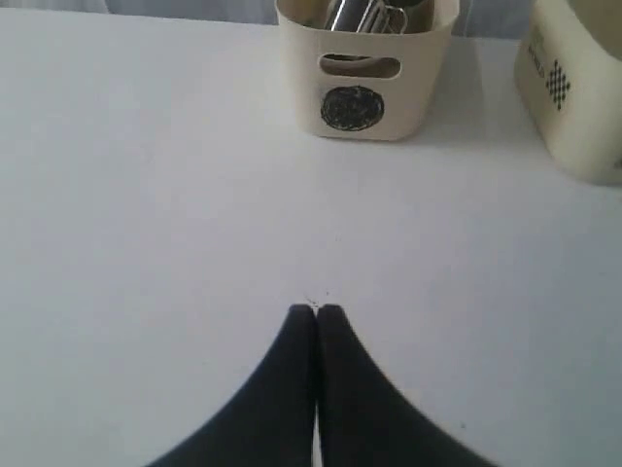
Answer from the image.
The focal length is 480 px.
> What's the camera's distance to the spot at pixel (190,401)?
0.369 meters
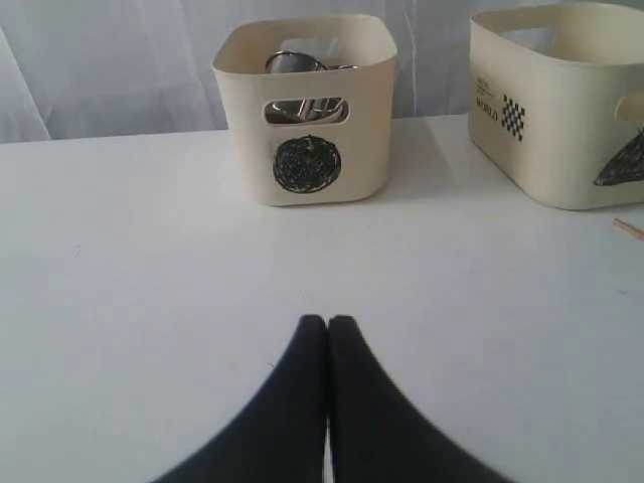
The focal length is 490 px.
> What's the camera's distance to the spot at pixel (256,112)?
0.449 meters
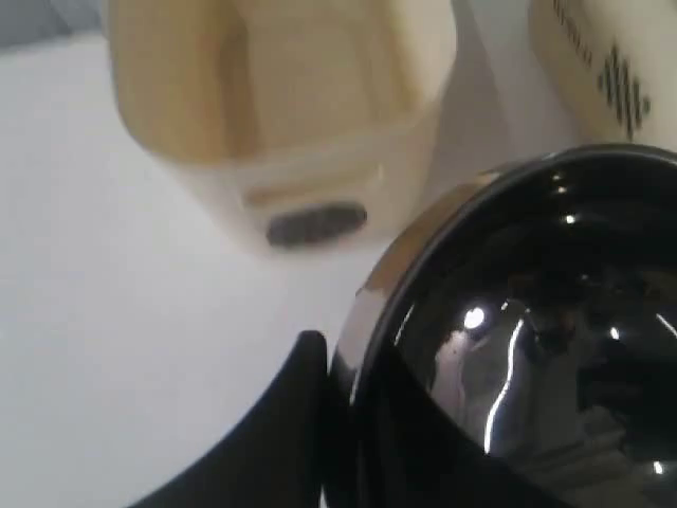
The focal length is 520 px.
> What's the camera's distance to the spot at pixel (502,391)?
0.145 meters
